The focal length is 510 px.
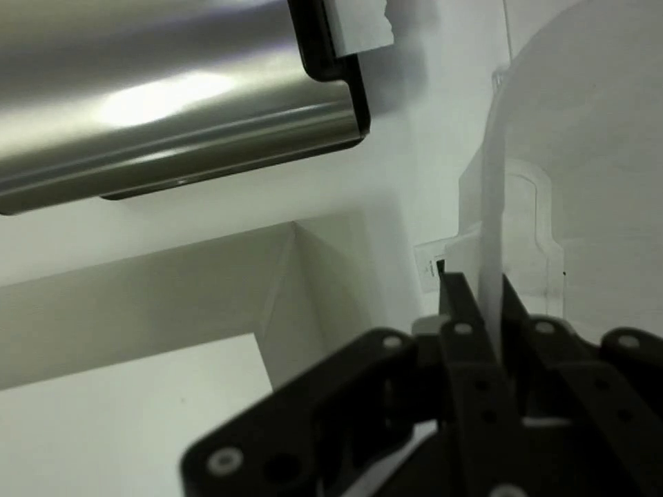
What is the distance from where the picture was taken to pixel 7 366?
1.457 feet

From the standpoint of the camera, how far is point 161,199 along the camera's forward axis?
0.685 metres

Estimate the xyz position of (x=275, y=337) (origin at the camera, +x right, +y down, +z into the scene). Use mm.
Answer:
(-49, 78, 452)

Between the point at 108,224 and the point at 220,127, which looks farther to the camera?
the point at 108,224

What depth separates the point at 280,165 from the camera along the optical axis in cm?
66.3

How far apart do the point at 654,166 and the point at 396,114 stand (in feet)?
1.568

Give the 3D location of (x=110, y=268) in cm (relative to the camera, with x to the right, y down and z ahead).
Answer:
(-28.1, 2.6, 68.0)

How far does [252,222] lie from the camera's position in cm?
68.6

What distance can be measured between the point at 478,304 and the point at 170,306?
0.388 metres

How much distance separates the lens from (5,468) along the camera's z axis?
42.4cm

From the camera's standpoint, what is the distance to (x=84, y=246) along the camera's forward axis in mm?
709

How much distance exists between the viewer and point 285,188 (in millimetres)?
670

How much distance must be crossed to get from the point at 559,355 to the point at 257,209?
1.948 feet

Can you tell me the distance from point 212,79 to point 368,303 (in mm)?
367

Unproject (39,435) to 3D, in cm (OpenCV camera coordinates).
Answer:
(-22.4, 14.4, 41.3)

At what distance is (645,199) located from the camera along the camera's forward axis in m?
0.184

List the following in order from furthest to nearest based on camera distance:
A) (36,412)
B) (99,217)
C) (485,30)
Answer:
1. (99,217)
2. (485,30)
3. (36,412)

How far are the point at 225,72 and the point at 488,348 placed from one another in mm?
422

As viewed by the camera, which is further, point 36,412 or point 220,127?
point 220,127

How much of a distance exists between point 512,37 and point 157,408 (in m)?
0.549

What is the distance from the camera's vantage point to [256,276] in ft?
1.682

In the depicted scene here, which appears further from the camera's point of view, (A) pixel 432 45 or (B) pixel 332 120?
(A) pixel 432 45

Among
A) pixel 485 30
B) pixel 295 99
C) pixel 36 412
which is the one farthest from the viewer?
pixel 485 30
